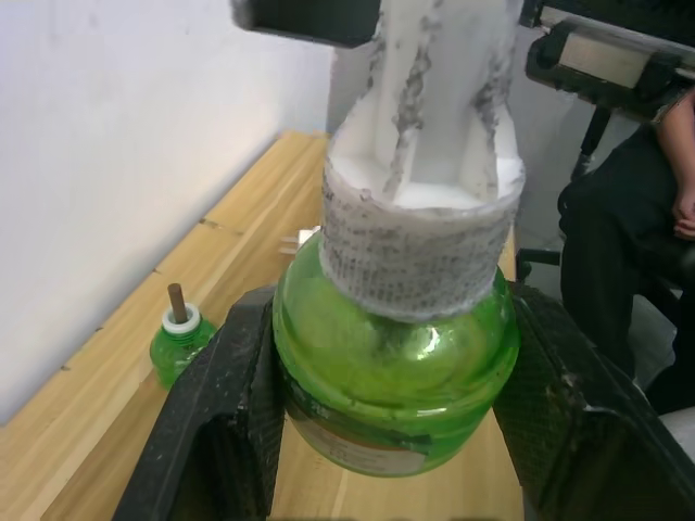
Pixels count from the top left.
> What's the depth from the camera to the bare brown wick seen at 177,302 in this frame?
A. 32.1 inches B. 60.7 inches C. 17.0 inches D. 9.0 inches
D
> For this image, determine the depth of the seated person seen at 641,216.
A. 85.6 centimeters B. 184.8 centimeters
A
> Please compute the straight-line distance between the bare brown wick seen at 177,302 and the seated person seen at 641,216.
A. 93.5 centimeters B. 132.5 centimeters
A
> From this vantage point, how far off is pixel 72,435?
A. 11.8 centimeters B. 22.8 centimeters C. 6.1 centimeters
B
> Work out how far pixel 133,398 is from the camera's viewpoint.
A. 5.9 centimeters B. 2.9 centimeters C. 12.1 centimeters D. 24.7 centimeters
D
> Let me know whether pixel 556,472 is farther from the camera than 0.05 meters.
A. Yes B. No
A
